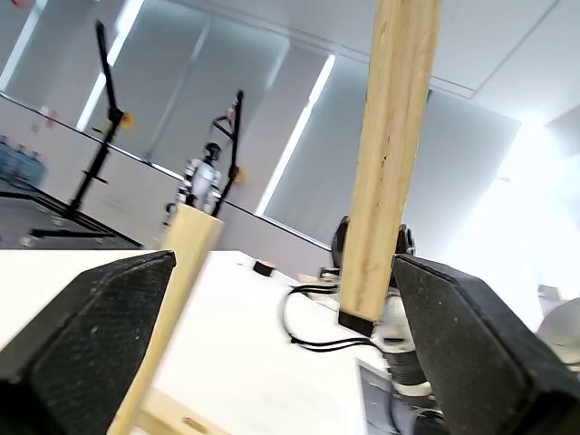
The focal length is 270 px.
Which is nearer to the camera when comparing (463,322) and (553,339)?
(463,322)

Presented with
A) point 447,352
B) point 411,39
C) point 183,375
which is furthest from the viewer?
point 183,375

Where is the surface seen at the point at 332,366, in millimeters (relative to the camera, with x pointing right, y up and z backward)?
(100, -304, -651)

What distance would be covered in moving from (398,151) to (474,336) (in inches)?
4.65

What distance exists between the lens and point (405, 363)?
12.60 inches

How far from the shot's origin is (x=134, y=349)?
0.075 m

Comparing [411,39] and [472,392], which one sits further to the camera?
[411,39]

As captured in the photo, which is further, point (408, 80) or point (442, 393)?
point (408, 80)

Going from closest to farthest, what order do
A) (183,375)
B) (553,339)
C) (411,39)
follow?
(411,39) → (553,339) → (183,375)

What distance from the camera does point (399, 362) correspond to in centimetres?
32.3

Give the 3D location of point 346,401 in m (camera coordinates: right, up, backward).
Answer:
(0.109, -0.314, -0.528)

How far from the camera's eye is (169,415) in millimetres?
298

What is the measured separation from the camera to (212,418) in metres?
0.339

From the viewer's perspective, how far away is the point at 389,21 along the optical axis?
0.152m

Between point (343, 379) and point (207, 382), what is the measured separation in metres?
0.336

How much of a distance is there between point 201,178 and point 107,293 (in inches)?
80.22

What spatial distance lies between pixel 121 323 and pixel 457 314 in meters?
0.080

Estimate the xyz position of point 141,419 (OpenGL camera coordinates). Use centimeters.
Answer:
(-15.1, -18.5, -28.1)

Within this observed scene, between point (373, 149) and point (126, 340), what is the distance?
0.144m

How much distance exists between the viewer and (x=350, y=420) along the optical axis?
18.90 inches

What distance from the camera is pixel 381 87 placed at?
15.6 centimetres

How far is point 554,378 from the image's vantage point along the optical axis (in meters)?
0.045
